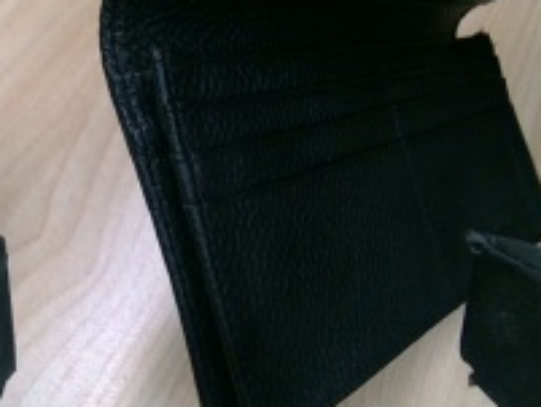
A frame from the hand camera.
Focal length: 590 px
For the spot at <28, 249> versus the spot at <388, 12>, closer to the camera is the spot at <388, 12>.
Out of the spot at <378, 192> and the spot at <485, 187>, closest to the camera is the spot at <378, 192>.
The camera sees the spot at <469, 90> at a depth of 22 cm.
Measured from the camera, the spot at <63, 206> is 22 cm away.
